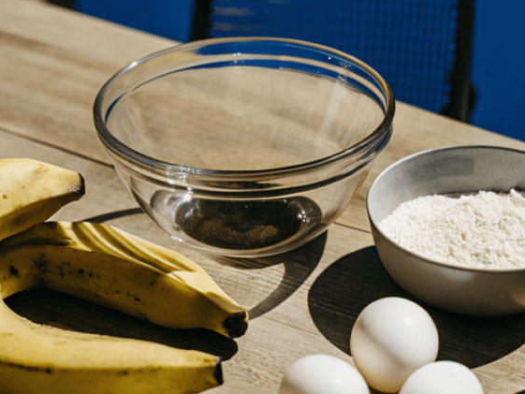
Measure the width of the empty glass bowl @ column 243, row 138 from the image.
18.6 cm

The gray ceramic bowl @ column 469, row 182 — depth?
67.4 cm

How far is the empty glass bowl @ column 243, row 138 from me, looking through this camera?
76.7 cm

